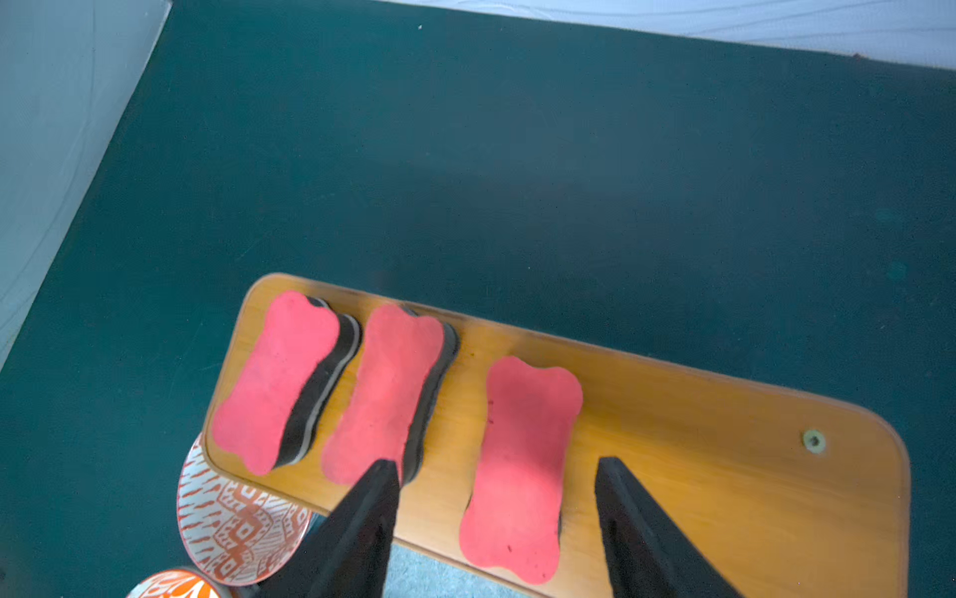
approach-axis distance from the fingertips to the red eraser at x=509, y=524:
1.2 cm
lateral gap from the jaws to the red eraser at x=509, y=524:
right by 0.4 cm
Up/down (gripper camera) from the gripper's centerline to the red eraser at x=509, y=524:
down
